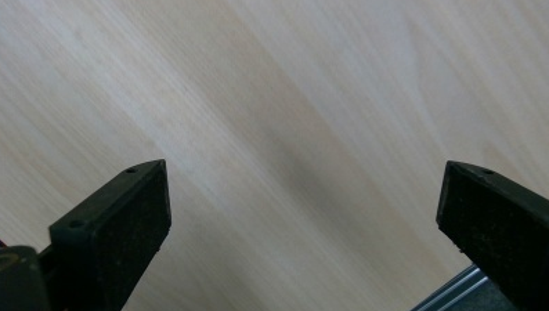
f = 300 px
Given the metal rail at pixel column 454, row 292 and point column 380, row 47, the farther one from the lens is the metal rail at pixel column 454, row 292.
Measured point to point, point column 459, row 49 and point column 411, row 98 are 3.8 cm apart.
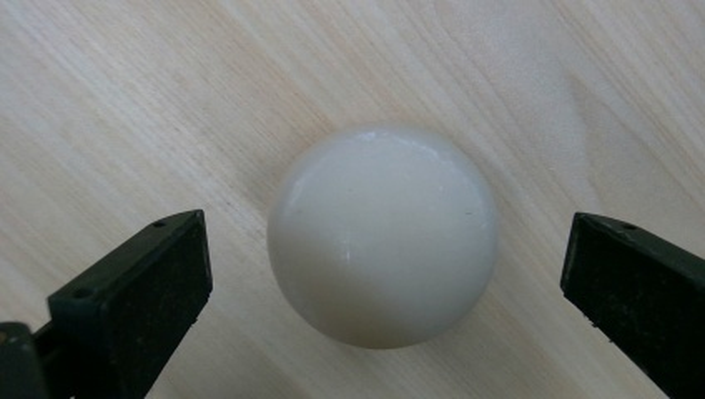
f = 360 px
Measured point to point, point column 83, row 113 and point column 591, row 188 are 18.2 cm apart.
